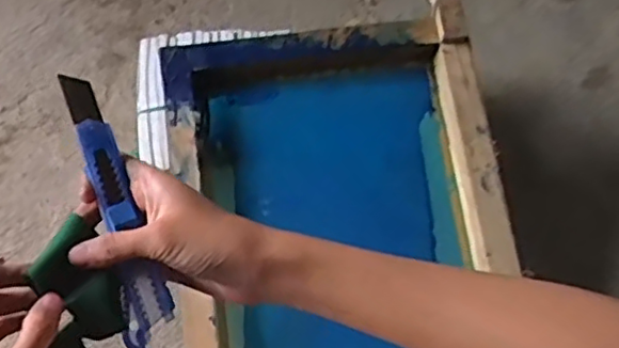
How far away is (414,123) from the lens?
2.920 feet

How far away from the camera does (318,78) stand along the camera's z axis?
0.874 m

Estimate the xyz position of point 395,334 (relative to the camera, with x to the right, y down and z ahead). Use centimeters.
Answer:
(4.3, 8.4, 36.2)

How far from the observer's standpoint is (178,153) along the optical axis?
0.782 meters

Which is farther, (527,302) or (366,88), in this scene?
(366,88)

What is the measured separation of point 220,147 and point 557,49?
712mm

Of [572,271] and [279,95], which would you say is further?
[572,271]

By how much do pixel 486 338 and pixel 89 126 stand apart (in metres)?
0.237

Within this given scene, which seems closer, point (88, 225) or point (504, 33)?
point (88, 225)

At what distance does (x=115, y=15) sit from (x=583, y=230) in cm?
87.8

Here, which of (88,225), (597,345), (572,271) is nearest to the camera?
(597,345)

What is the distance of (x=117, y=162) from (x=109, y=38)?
35.15 inches

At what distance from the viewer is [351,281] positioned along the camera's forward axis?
353 mm

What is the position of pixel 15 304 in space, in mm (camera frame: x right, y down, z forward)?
(-168, 74, 366)

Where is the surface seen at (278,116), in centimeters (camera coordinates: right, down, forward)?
(-4.2, -7.1, 87.0)

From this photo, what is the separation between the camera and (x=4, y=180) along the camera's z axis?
0.924 meters

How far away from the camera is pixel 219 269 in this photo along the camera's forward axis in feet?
1.161

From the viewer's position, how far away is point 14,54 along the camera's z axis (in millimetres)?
1166

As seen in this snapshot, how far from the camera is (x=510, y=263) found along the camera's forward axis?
800 millimetres

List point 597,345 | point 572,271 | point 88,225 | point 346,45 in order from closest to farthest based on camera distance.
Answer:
point 597,345
point 88,225
point 346,45
point 572,271

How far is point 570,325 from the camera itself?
1.084ft

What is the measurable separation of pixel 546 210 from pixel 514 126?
0.485 ft

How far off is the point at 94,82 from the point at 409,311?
0.932 metres
